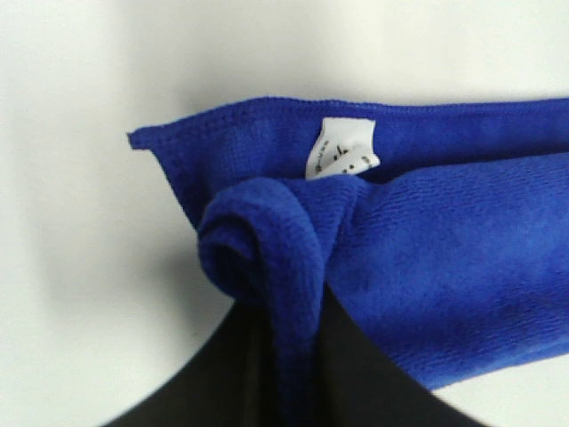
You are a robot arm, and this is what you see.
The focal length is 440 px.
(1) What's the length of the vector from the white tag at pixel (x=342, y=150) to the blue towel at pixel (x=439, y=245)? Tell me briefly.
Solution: It's about 1.8 inches.
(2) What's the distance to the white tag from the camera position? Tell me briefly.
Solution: 5.8 inches.
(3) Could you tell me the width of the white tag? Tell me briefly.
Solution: 0.8 inches or so.
